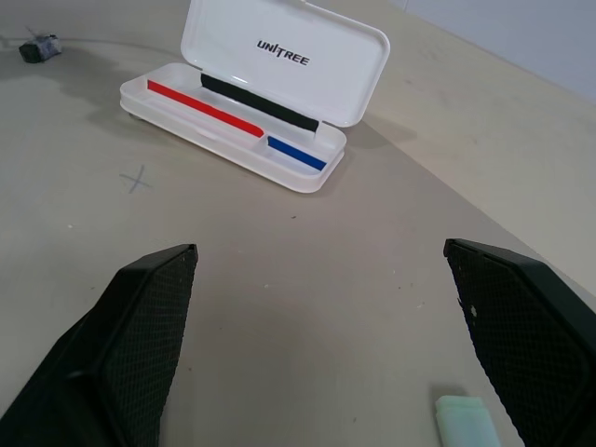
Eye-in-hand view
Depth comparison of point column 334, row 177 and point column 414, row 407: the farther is point column 334, row 177.
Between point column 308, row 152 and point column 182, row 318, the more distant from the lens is point column 308, row 152.
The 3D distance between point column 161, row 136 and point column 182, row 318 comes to 27 cm.
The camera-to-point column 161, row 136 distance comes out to 32 cm.
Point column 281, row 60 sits 34 cm from the camera.
